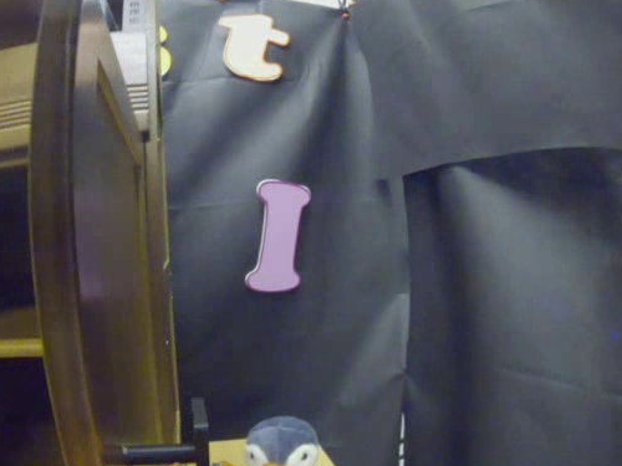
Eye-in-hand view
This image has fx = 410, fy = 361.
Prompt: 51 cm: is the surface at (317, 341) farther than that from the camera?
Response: yes

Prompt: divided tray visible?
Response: no

